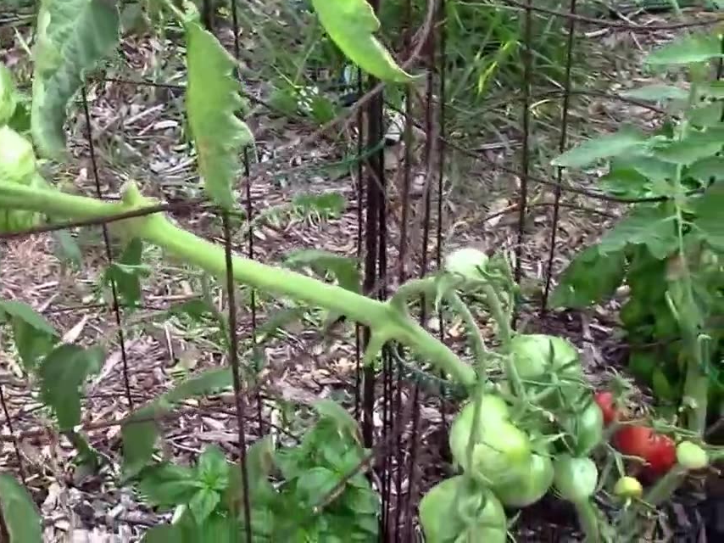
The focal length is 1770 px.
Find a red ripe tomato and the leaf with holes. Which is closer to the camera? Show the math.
Red ripe tomato: at (646, 447), depth ≈ 127.2 cm
Leaf with holes: at (213, 112), depth ≈ 80.3 cm
Depths: 80.3 < 127.2
Closer to the camera: leaf with holes
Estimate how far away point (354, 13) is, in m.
0.773
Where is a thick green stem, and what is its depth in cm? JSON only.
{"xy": [197, 256], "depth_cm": 98.0}
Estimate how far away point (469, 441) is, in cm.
96.0
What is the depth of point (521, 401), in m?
0.969
